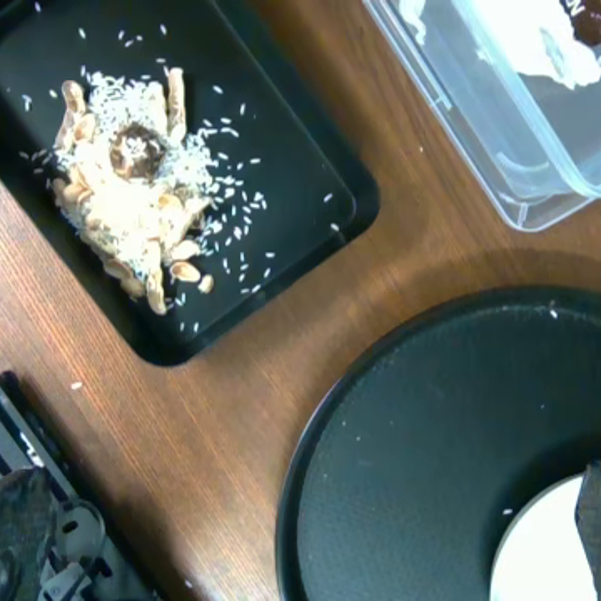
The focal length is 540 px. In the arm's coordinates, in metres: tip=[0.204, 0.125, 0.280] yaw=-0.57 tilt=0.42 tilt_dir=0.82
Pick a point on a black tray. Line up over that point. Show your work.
Black tray: pixel (531, 383)
Going straight down, the gripper lands at: (285, 332)
Error right in the picture ≈ 0.183 m
Error up in the picture ≈ -0.036 m
Picture right, in the arm's axes = (cos(yaw), sin(yaw)) = (cos(-0.57), sin(-0.57)) = (0.842, -0.540)
Picture up, in the arm's axes = (-sin(yaw), cos(yaw)) = (0.540, 0.842)
Move = error right × picture right + error up × picture up = 0.183 × (0.842, -0.540) + (-0.036) × (0.540, 0.842) = (0.135, -0.129) m
Goal = tip + move = (0.204, 0.125) + (0.135, -0.129) = (0.339, -0.004) m
Distance to move = √(0.135² + (-0.129)²) = 0.187 m
Already lined up (within 0.02 m)? 0.187 ≥ 0.02, so no
